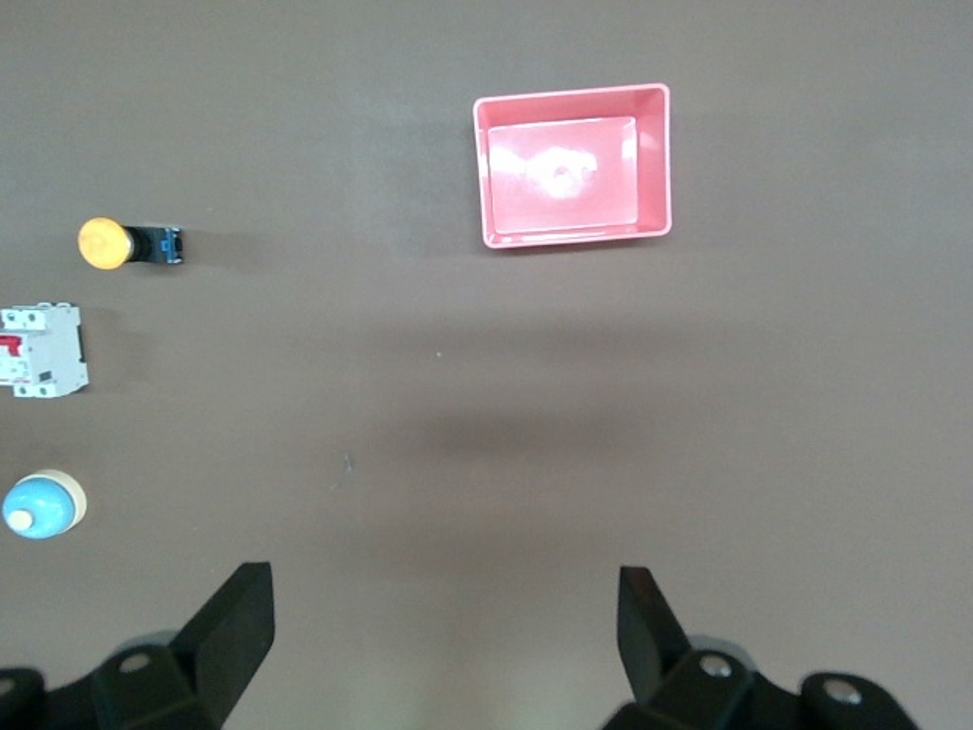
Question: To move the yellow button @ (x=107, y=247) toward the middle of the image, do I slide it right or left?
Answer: Right

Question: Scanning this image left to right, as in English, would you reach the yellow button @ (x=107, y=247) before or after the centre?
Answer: Before

